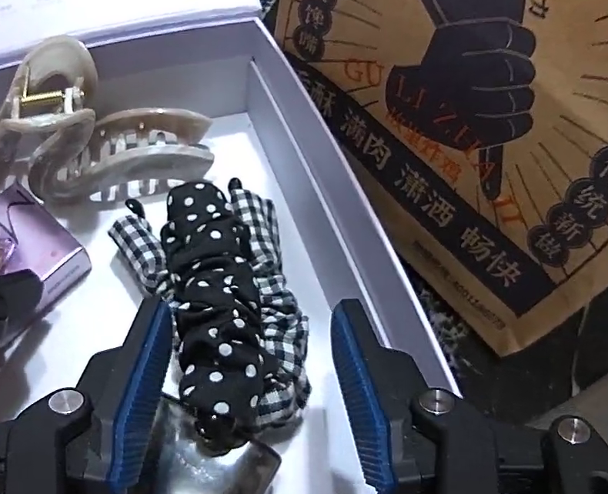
- Does the spot at (22,400) sit beyond the 6 cm mark from the camera?
- Yes.
- From this vantage point, how far off is the spot at (33,374)?
- 15 cm.
- distance from camera to the spot at (93,170)?
- 17 cm.
- Depth reading at the spot at (33,234)?
- 16 cm.
- Does the camera see the spot at (549,156) from a shorter distance than the spot at (31,164)?
- Yes.
- Distance of the spot at (28,353) from camera < 30 cm?
- Yes.
